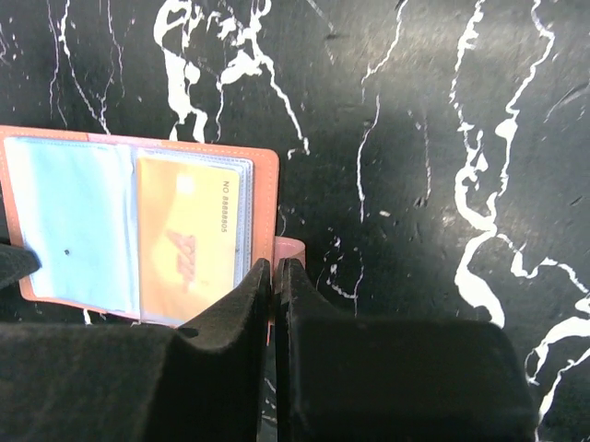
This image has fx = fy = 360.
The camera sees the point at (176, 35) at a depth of 16.0 centimeters.
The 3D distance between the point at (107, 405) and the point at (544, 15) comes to 16.7 centimeters.
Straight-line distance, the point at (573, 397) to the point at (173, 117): 22.6 centimeters.
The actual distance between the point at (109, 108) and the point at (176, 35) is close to 5.1 centimeters.
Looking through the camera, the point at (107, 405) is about 2.9 centimeters away.
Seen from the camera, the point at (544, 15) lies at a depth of 12.7 centimeters.
